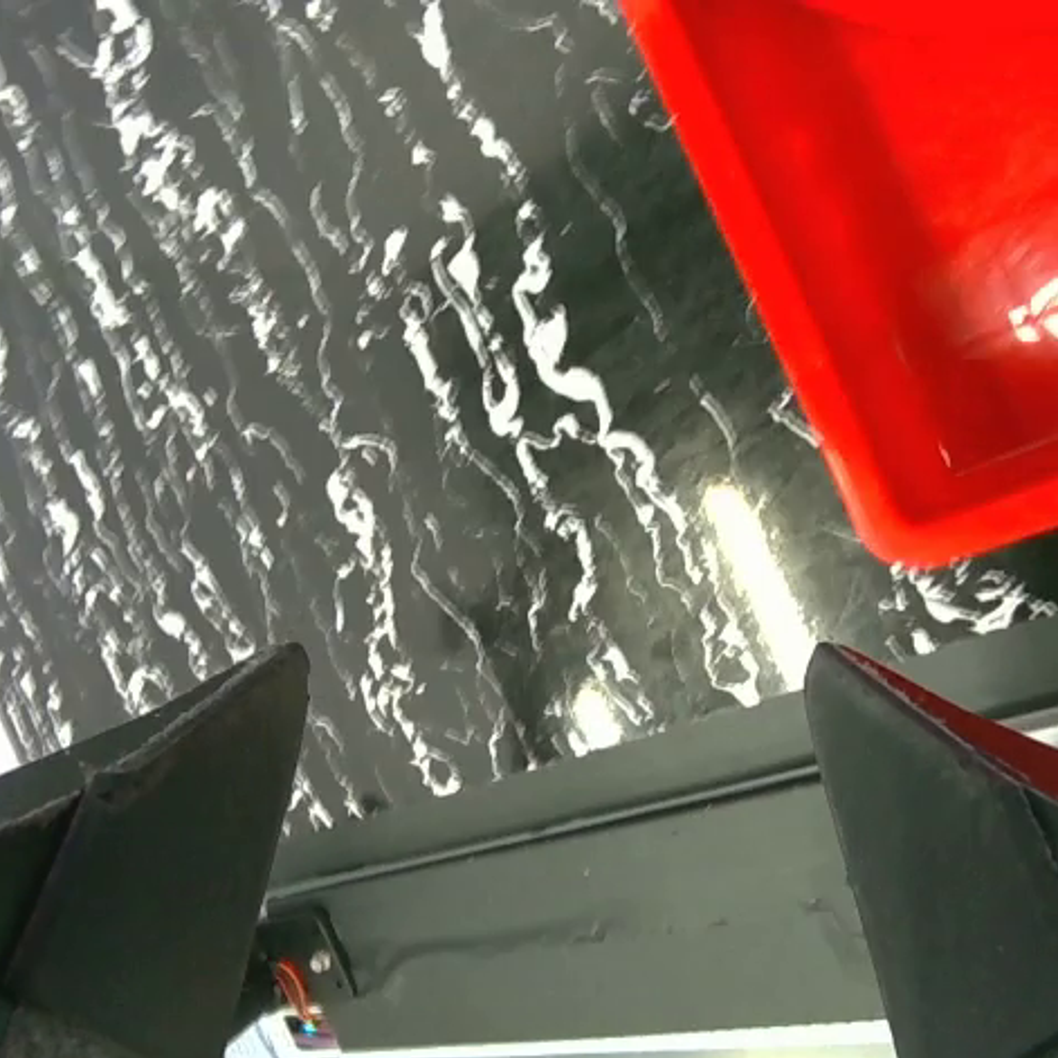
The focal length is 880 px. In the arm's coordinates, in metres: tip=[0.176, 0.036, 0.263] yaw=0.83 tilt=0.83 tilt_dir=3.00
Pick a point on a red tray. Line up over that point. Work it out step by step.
Red tray: at (996, 223)
Going straight down, the gripper lands at: (886, 477)
Error right in the picture ≈ 0.035 m
Error up in the picture ≈ 0.095 m
Picture right, in the arm's axes = (cos(yaw), sin(yaw)) = (cos(0.83), sin(0.83)) = (0.675, 0.738)
Picture up, in the arm's axes = (-sin(yaw), cos(yaw)) = (-0.738, 0.675)
Move = error right × picture right + error up × picture up = 0.035 × (0.675, 0.738) + 0.095 × (-0.738, 0.675) = (-0.046, 0.090) m
Goal = tip + move = (0.176, 0.036) + (-0.046, 0.090) = (0.130, 0.126) m
Distance to move = √((-0.046)² + 0.090²) = 0.101 m
Lined up before moving (within 0.02 m)? 0.101 ≥ 0.02, so no
